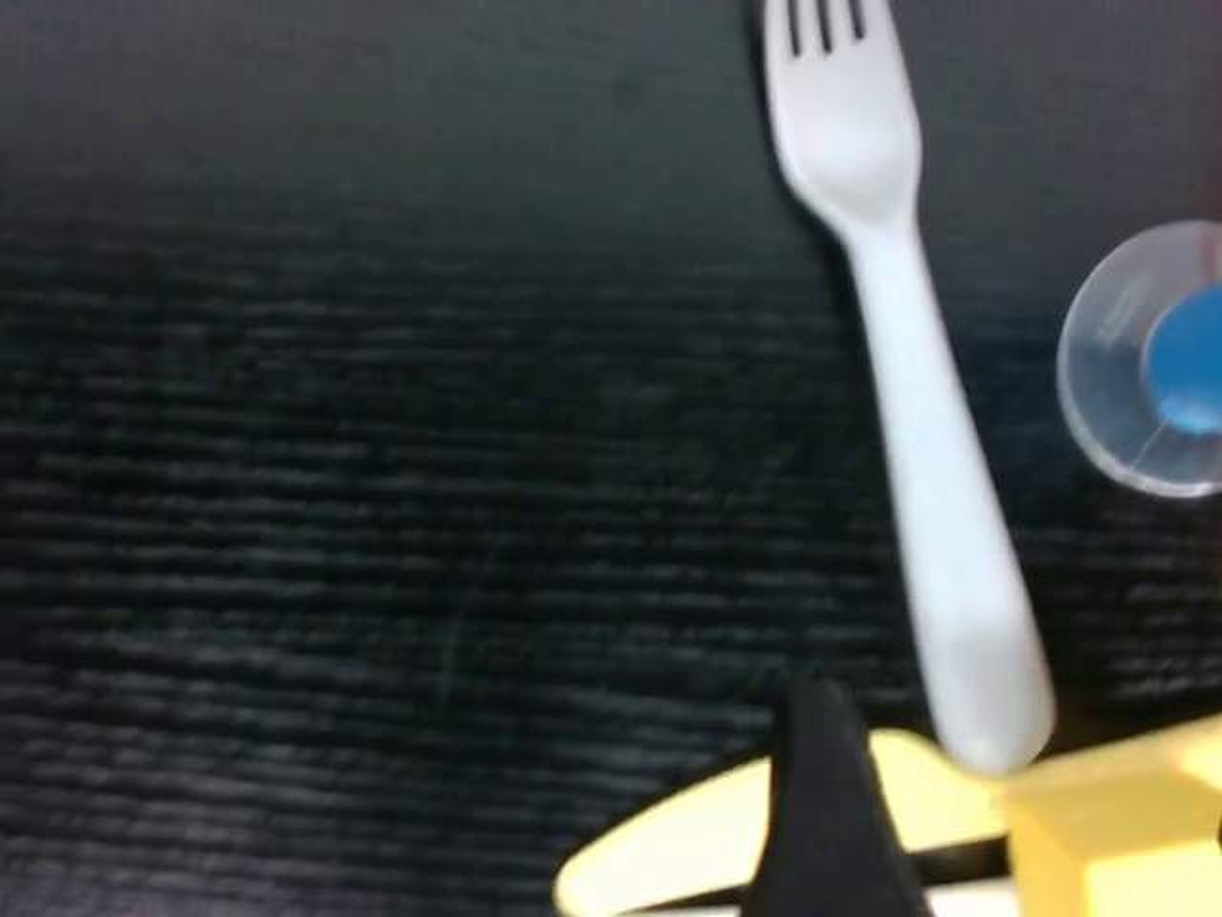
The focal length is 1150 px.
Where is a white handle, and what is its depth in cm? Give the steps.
Position in the image: (969, 606)
Opposite edges: (879, 230), (1008, 771)
Span in pixels = √((1008 - 879)² + (771 - 230)²) = 556 px
True span ≈ 10.7 cm
Depth = focal length × true span / span in pixels = 1150 × 10.7 / 556 = 22.1 cm
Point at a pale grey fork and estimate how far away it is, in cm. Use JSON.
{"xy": [846, 132], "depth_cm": 22.3}
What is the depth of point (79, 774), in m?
0.218
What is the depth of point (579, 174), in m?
0.224
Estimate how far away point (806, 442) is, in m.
0.225
